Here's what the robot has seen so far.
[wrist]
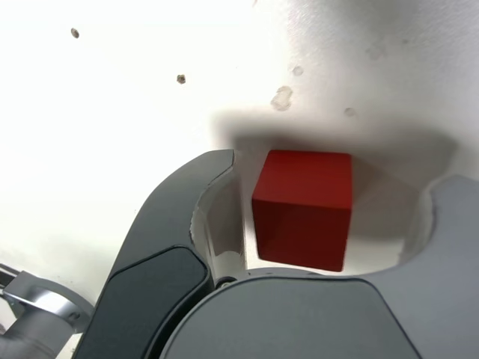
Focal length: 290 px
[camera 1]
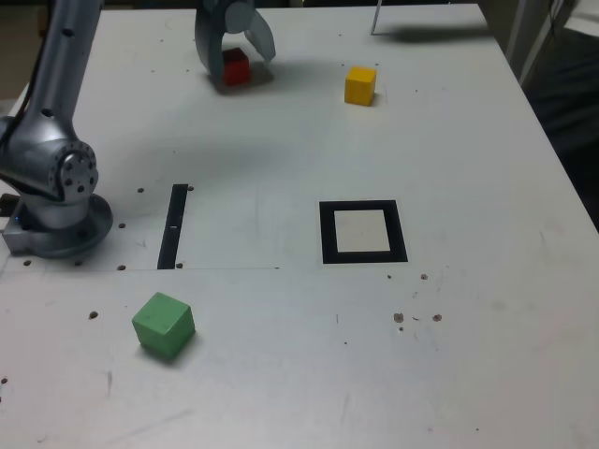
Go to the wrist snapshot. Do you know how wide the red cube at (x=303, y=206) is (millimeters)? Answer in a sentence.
The width across the red cube at (x=303, y=206) works out to 38 millimetres.

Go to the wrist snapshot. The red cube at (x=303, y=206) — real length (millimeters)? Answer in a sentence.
The length of the red cube at (x=303, y=206) is about 53 millimetres.

